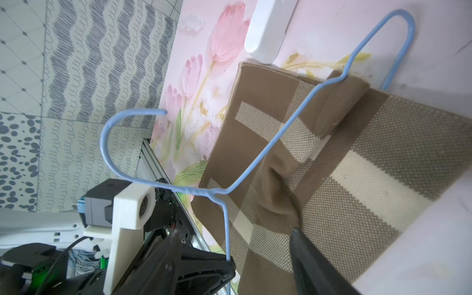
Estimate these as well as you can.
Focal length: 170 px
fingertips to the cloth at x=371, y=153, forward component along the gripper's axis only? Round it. 7 centimeters
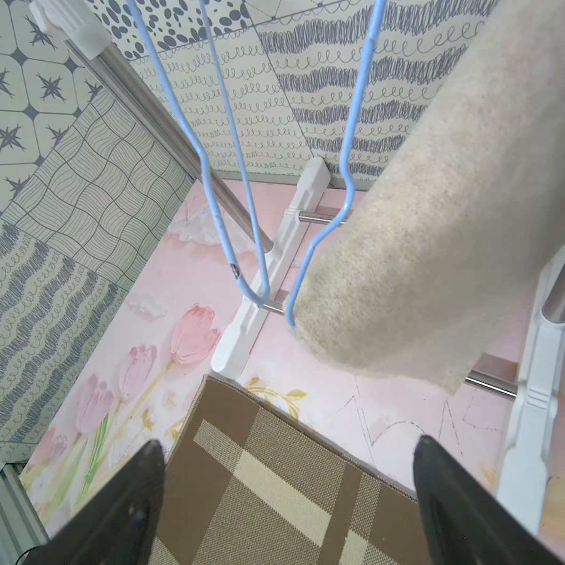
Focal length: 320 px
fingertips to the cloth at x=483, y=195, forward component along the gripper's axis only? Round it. 9 centimeters
